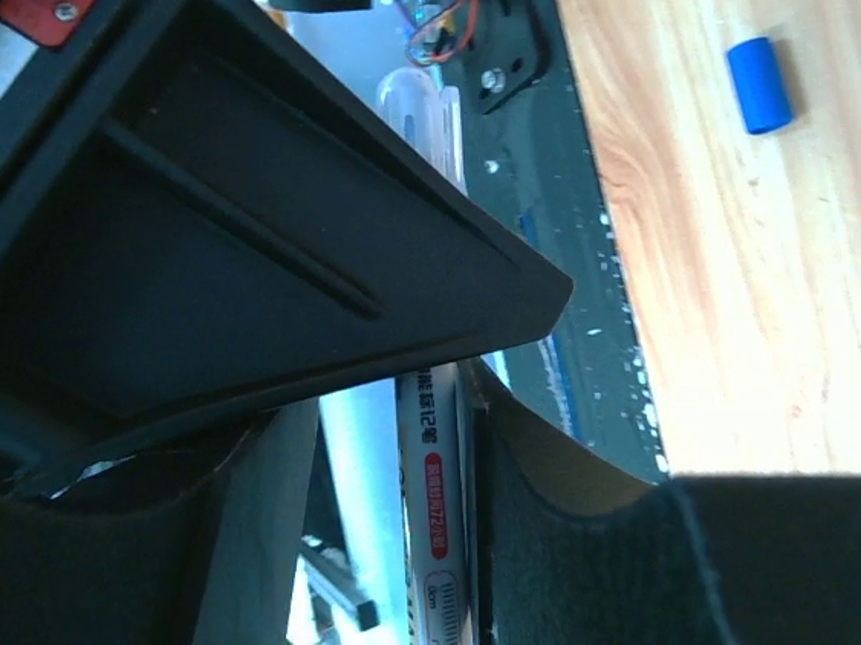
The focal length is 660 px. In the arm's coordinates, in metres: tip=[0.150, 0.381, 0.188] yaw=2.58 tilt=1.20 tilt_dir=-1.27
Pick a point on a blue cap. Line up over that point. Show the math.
Blue cap: pixel (753, 60)
Going straight down, the gripper lands at: (838, 282)
Gap right in the picture ≈ -0.031 m
Gap up in the picture ≈ 0.075 m
Picture right, in the arm's axes = (cos(yaw), sin(yaw)) = (cos(2.58), sin(2.58)) = (-0.846, 0.533)
Picture up, in the arm's axes = (-sin(yaw), cos(yaw)) = (-0.533, -0.846)
Move = gap right × picture right + gap up × picture up = -0.031 × (-0.846, 0.533) + 0.075 × (-0.533, -0.846) = (-0.014, -0.080) m
Target = tip + move = (0.150, 0.381) + (-0.014, -0.080) = (0.136, 0.301) m
Length of the move = √((-0.014)² + (-0.080)²) = 0.081 m
Already lined up (within 0.02 m)? 0.081 ≥ 0.02, so no
